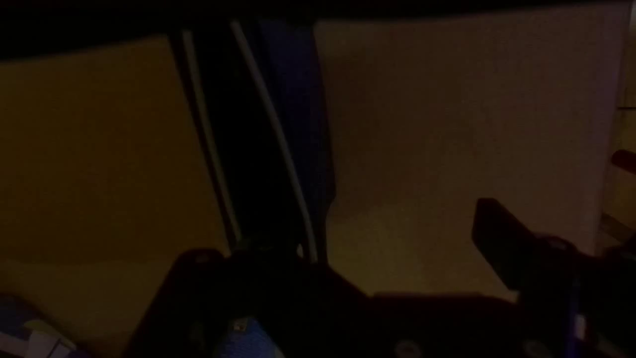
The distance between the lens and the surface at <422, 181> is 28.4 cm.
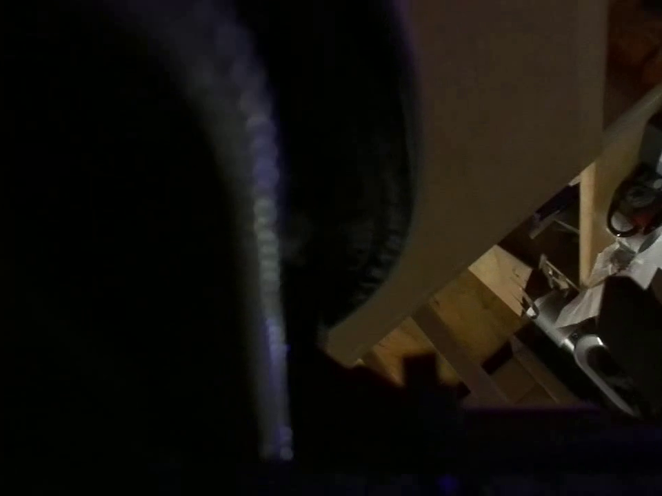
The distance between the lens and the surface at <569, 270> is 173.8 cm.
